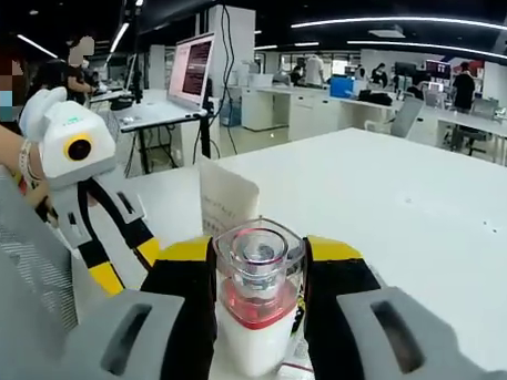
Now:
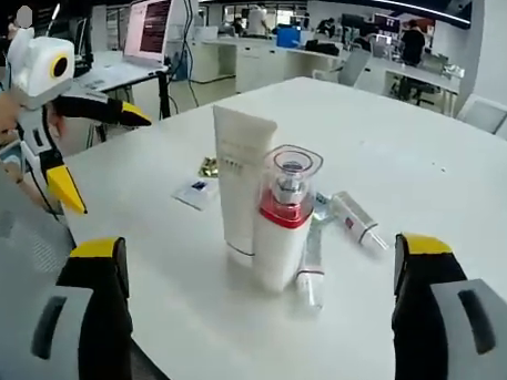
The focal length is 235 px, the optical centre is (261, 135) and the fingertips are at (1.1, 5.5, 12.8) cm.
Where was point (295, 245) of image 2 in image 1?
[266, 343]
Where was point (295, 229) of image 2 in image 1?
[262, 329]
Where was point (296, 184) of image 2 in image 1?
[264, 276]
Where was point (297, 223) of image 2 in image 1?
[264, 323]
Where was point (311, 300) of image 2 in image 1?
out of view
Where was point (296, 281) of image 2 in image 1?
[276, 373]
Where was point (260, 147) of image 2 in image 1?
[241, 213]
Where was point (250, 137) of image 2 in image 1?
[232, 201]
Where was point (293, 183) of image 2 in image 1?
[258, 275]
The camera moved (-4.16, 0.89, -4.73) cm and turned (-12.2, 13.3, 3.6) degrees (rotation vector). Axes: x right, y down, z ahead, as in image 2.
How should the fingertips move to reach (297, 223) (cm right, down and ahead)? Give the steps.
Match in image 1: (264, 323)
Lens distortion: significant, but it mostly cancels in the depth
Corrected for the turn = (264, 323) rotated by (12.2, -13.3, -3.6) degrees = (221, 255)
Parallax in x = 221 - 297 = -76 px
Pixels from centre = 221 - 261 = -40 px
Depth = (focal length * move right - pixels from centre * move ahead) / parallax = (235 * (-4.16) - (-40) * (-4.73)) / (-76) = (-977.6 - 189.2) / (-76) = -1166.8 / (-76) = 15.4 cm
Right of the camera ≈ 2.5 cm
Down from the camera ≈ 6.1 cm
Offset = (right, down, depth) - fingertips = (2.5, 6.1, 15.4) - (1.1, 5.5, 12.8) = (1.4, 0.6, 2.6) cm
Between the fingers? no
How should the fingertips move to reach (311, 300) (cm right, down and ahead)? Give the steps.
Match in image 1: out of view, so can't triangulate
Estimated depth ≈ 20.5 cm
Right of the camera ≈ 5.5 cm
Down from the camera ≈ 17.9 cm
Offset = (right, down, depth) - fingertips = (5.5, 17.9, 20.5) - (1.1, 5.5, 12.8) = (4.4, 12.4, 7.7) cm
Between the fingers? no
